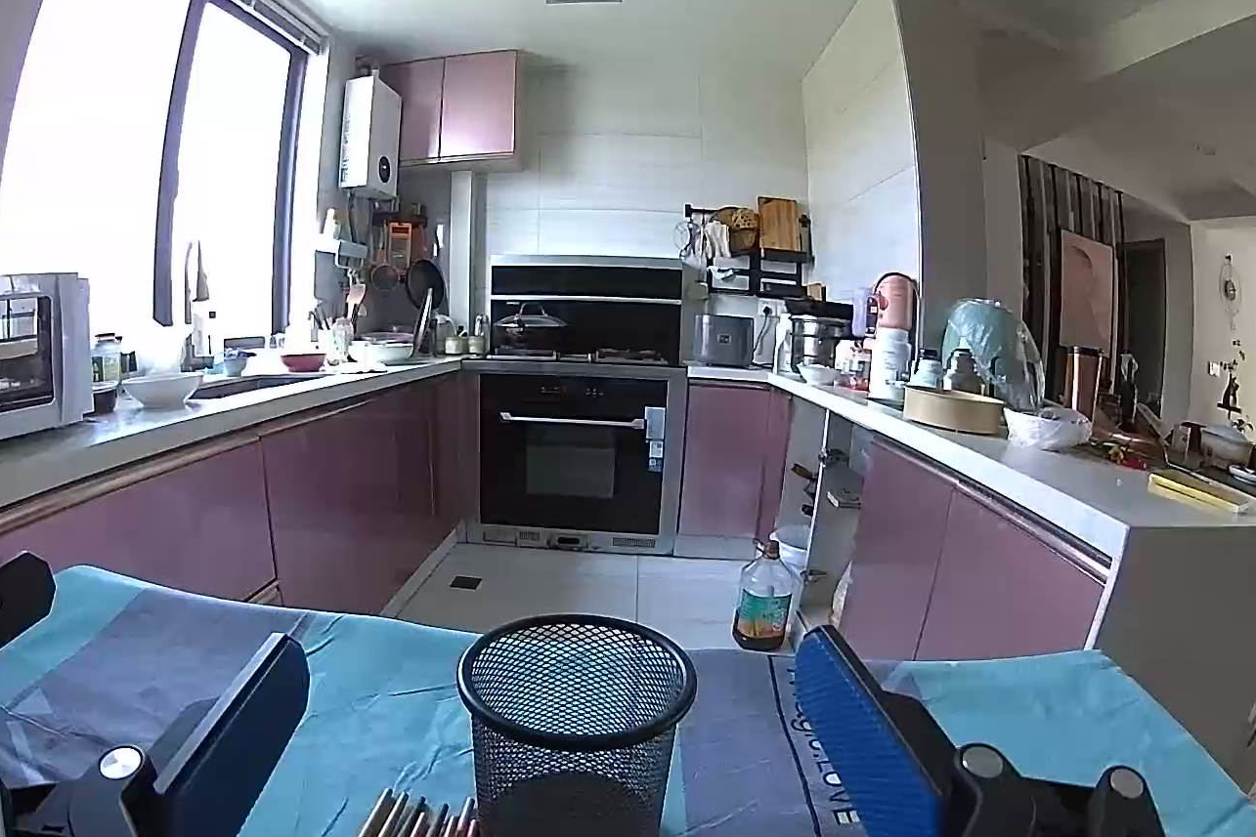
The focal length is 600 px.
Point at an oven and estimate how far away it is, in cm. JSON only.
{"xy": [579, 450], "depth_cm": 247.0}
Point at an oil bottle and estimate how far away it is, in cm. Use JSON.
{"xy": [763, 596], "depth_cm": 170.4}
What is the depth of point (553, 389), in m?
2.423
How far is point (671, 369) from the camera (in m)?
2.325
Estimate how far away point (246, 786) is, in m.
0.077
